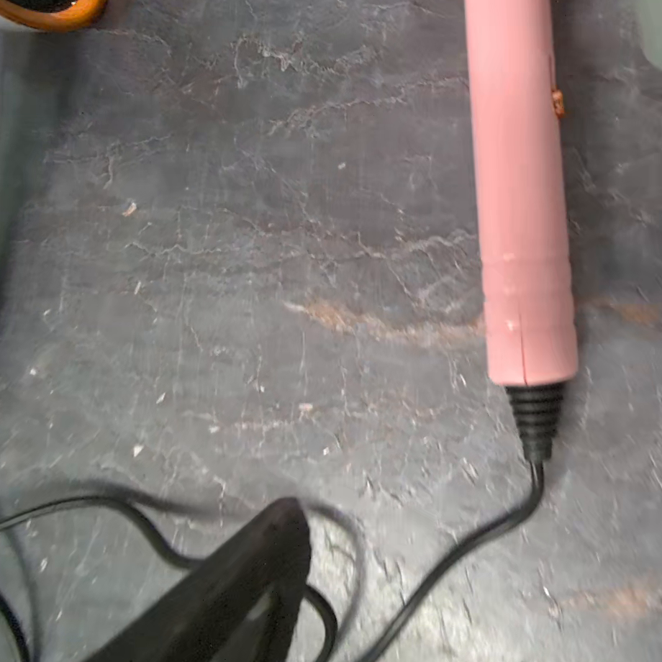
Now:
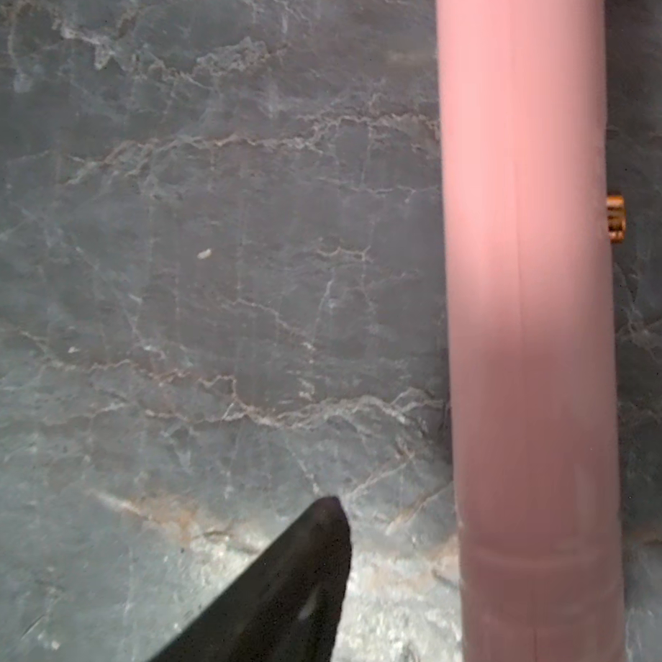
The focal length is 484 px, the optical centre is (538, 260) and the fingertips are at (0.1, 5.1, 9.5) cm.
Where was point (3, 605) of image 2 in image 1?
[234, 368]
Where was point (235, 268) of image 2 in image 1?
[359, 171]
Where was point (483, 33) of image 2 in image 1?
[485, 15]
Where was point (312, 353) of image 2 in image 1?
[402, 215]
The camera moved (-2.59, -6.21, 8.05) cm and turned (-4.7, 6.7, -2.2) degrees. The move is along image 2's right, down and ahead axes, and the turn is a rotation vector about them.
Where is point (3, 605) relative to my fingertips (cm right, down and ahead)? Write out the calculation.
In image 1: (234, 368)
Lens distortion: small
Without the rotation = (234, 368) rotated by (4.7, -6.7, 2.2) degrees = (150, 321)
Parallax in y = 321 − 605 = -284 px
Pixels from centre = 321 − 260 = 61 px
Depth = (focal length × move down − pixels from centre × move ahead) ÷ parallax = (484 × (-6.21) − 61 × 8.05) ÷ (-284) = (-3005.64 − 491.05) ÷ (-284) = -3496.69 ÷ (-284) = 12.3 cm
Right of the camera ≈ -13.6 cm
Down from the camera ≈ 8.2 cm
Offset = (right, down, depth) − fingertips = (-13.6, 8.2, 12.3) − (0.1, 5.1, 9.5) = (-13.7, 3.1, 2.8) cm
Would closing now pinch that exact spot? no
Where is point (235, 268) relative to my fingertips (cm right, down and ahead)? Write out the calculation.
In image 1: (359, 171)
Lens distortion: small
Without the rotation = (359, 171) rotated by (4.7, -6.7, 2.2) degrees = (292, 115)
Parallax in y = 115 − 268 = -153 px
Pixels from centre = 115 − 260 = -145 px
Depth = (focal length × move down − pixels from centre × move ahead) ÷ parallax = (484 × (-6.21) − (-145) × 8.05) ÷ (-153) = (-3005.64 − (-1167.25)) ÷ (-153) = -1838.39 ÷ (-153) = 12.0 cm
Right of the camera = (x − centre x) × depth ÷ focal length = (235 − 538) × 12.0 ÷ 484 = -7.5 cm
Down from the camera = (y − centre y) × depth ÷ focal length = (268 − 260) × 12.0 ÷ 484 = 0.2 cm
Offset = (right, down, depth) − fingertips = (-7.5, 0.2, 12.0) − (0.1, 5.1, 9.5) = (-7.6, -4.9, 2.5) cm
Would closing now pinch that exact spot? no
